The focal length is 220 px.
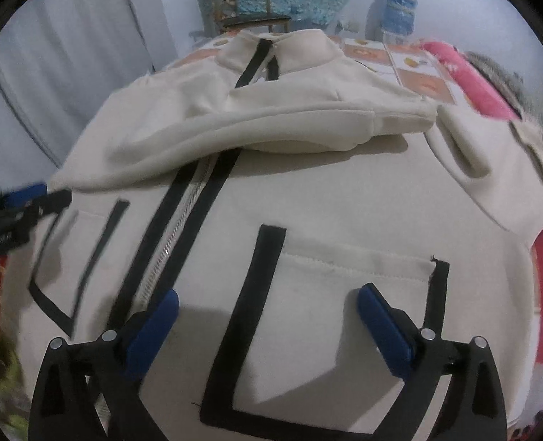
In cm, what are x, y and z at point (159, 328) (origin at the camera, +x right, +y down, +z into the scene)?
(-5.0, 4.8, 8.2)

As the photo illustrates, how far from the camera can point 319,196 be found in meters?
0.14

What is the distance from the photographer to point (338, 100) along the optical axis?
17.8cm

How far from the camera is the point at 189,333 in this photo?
10.5cm

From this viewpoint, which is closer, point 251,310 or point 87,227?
point 251,310

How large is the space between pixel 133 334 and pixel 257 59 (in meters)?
0.29

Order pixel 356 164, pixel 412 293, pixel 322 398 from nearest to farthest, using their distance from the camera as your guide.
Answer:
pixel 322 398 < pixel 412 293 < pixel 356 164

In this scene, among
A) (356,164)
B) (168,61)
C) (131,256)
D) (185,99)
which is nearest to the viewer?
(131,256)

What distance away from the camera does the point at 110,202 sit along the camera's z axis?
0.522 ft

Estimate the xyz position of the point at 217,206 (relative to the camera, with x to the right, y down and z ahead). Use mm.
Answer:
(-37, -10, 147)

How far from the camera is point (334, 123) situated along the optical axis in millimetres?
136

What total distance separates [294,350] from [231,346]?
0.03 m

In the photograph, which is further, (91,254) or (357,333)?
(91,254)

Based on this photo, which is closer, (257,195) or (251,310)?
(251,310)

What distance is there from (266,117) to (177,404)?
18.6 cm

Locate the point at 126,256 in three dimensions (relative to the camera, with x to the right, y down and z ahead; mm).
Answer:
(-103, 25, 131)

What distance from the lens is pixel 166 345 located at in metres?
0.10

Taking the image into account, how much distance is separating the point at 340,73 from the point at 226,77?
144 millimetres

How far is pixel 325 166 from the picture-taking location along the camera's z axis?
0.16 metres

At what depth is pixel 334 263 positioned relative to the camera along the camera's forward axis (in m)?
0.12

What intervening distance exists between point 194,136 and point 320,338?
15.5cm

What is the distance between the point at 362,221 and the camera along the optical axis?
0.432 ft

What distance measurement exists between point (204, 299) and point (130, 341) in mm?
57
